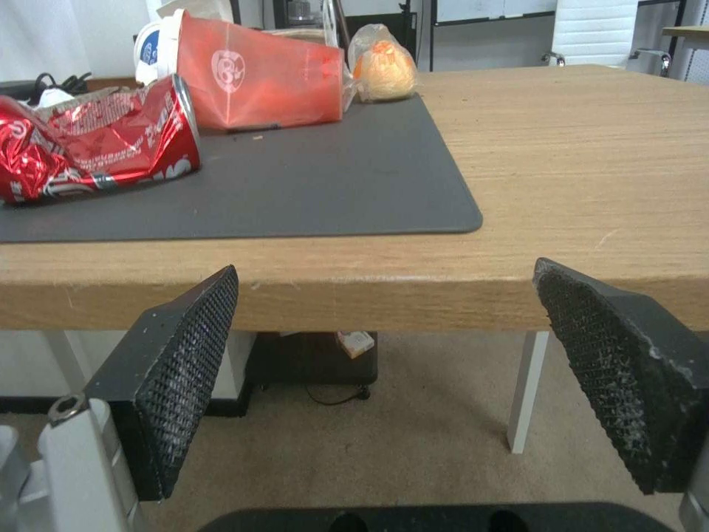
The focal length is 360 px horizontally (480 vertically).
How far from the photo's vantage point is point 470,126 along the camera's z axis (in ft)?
1.17

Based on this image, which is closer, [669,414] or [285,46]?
[669,414]

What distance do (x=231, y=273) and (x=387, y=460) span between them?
3.255 feet

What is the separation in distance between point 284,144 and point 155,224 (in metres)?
0.14

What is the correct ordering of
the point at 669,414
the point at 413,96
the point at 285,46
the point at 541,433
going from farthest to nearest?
1. the point at 541,433
2. the point at 413,96
3. the point at 285,46
4. the point at 669,414

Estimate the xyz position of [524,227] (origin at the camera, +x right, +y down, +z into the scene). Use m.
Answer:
(0.088, -0.016, 0.186)

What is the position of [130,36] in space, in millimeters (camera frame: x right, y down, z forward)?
(-440, -343, 697)

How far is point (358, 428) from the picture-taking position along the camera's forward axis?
1093 mm

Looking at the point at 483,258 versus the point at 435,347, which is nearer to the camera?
the point at 483,258

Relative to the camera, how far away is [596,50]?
6.905 ft

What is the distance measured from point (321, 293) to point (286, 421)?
3.437ft

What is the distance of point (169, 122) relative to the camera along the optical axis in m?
0.26

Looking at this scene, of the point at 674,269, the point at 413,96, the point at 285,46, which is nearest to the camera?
the point at 674,269

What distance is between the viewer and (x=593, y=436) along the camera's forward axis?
40.38 inches

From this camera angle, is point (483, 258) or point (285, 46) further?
point (285, 46)

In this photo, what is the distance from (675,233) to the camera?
174mm

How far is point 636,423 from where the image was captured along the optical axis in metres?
0.08

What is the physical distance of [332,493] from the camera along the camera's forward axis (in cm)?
95.7

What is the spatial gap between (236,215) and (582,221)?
0.19m

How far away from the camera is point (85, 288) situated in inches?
6.41

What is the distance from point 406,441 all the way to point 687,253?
0.97m

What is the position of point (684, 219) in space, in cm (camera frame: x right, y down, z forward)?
(17.1, -2.0, 18.5)

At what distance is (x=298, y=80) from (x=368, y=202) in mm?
192
